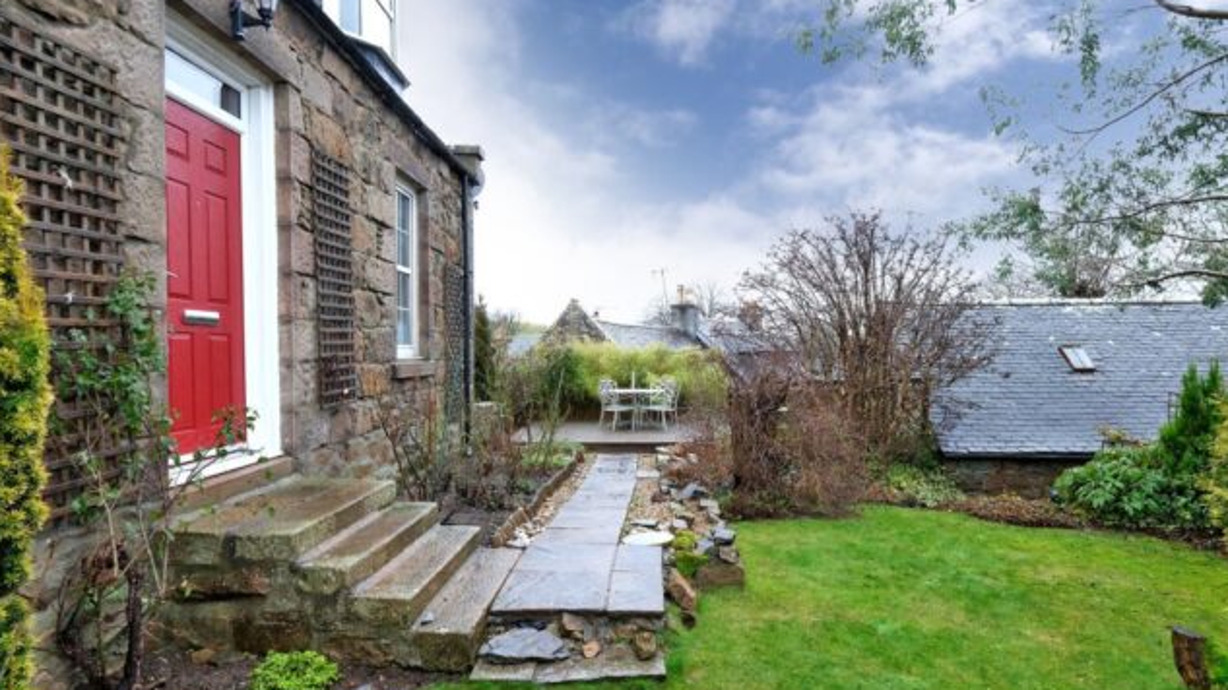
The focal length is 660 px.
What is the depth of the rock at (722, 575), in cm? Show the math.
Edge pixels: (693, 577), (745, 575)
True size ~ 36.1 cm
Apparent size = sqrt((745 - 693)**2 + (577 - 575)**2) = 52 px
Distance from the camera = focal length * true size / apparent size = 660 * 36.1 / 52 = 458.2 cm
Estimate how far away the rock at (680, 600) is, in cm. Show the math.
Edge pixels: (667, 568), (696, 624)
True size ~ 38.6 cm
Apparent size = sqrt((696 - 667)**2 + (624 - 568)**2) = 63 px
Distance from the camera = focal length * true size / apparent size = 660 * 38.6 / 63 = 404.4 cm
